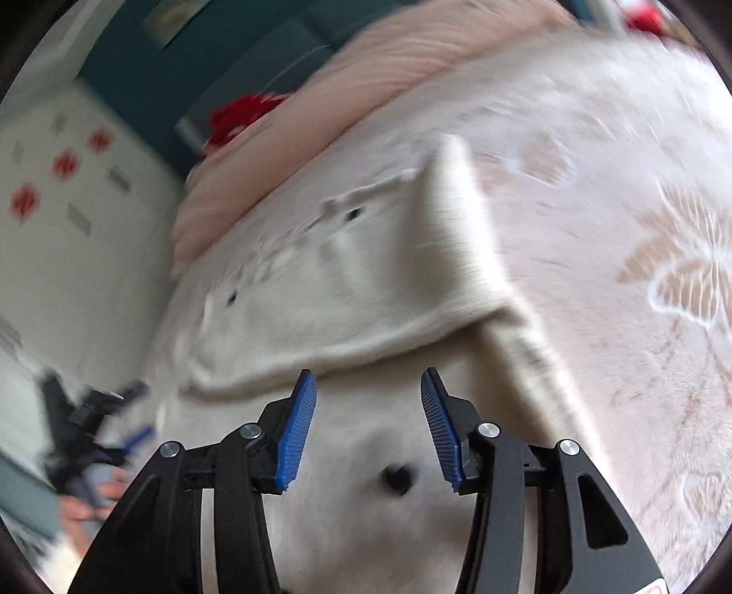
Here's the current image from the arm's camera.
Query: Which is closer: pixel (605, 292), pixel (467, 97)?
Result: Pixel (605, 292).
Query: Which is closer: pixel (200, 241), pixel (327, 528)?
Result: Pixel (327, 528).
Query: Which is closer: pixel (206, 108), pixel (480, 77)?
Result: Pixel (480, 77).
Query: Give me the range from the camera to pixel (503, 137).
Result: About 247 mm.
